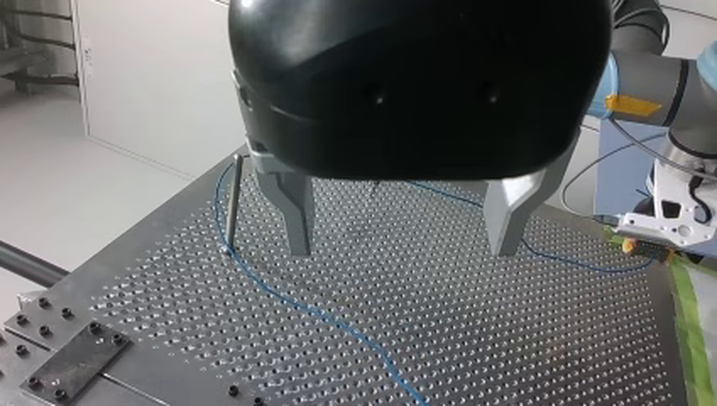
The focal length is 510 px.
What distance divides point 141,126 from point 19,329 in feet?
4.872

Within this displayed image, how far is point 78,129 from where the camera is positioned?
2.043 m

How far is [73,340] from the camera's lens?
21.68 inches

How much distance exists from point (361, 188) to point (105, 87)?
53.90 inches

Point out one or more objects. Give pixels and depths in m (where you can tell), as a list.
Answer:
- upright post (232, 203): 0.675 m
- blue cable (313, 310)

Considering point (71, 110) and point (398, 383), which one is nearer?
point (398, 383)

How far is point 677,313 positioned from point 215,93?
56.89 inches

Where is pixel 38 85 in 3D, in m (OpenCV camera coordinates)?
(-1.386, -0.568, 2.186)

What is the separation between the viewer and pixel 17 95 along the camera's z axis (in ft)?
7.019

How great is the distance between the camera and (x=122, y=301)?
24.06 inches

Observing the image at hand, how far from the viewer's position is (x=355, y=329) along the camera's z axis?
2.174 ft

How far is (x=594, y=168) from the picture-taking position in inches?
56.36

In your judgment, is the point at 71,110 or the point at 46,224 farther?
the point at 71,110

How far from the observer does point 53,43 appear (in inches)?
80.72

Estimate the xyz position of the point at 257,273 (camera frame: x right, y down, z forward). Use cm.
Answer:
(-14.5, 7.4, 70.2)

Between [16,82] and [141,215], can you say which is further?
[16,82]

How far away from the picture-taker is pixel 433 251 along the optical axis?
0.835 meters

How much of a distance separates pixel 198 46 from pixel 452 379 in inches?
55.50
